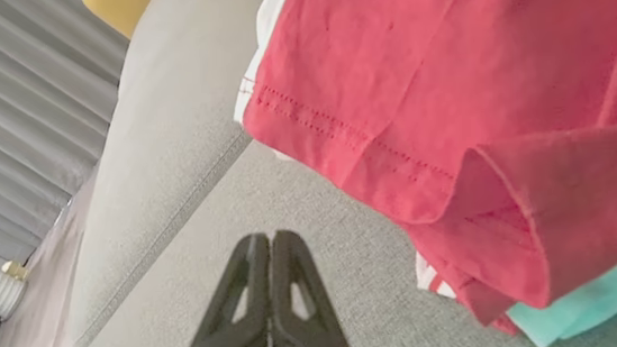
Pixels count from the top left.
(1) What depth would a depth sensor at the camera report for the point at (441, 117) in m? No need to be exact. Answer in JSON.
Solution: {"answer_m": 0.16}
(2) What depth would a depth sensor at the camera report for the point at (163, 272) in m? No need to be exact. Answer in JSON.
Solution: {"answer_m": 0.43}
(3) What depth would a depth sensor at the camera report for the point at (100, 55) in m? No need to be exact. Answer in JSON.
Solution: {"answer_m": 3.68}
(4) What depth would a depth sensor at the camera report for the point at (602, 299) in m? No need to be exact. Answer in JSON.
Solution: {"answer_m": 0.15}
(5) What depth would a depth sensor at the camera report for the point at (381, 247) in m? No need to be exact. Answer in JSON.
Solution: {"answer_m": 0.23}
